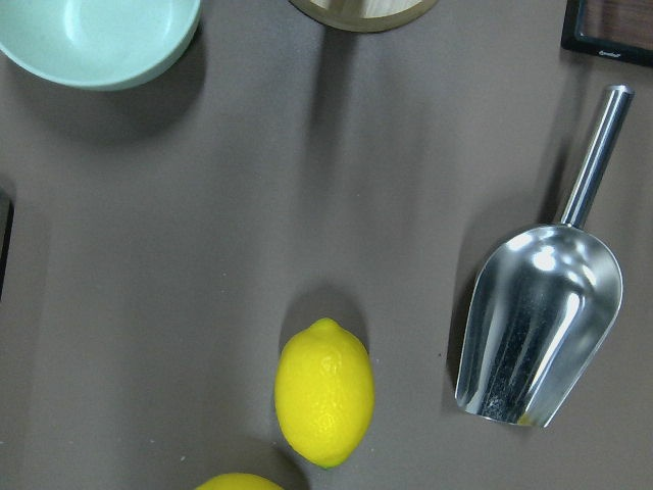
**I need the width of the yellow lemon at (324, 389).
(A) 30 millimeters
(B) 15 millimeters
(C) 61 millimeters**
(C) 61 millimeters

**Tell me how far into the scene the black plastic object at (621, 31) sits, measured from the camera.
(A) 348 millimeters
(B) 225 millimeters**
(A) 348 millimeters

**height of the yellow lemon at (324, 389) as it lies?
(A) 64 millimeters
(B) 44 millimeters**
(A) 64 millimeters

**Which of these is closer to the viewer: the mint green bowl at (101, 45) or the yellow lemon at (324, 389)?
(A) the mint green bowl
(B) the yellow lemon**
(B) the yellow lemon

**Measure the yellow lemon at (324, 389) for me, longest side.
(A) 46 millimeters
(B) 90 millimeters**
(B) 90 millimeters

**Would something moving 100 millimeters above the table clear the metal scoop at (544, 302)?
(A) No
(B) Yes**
(B) Yes

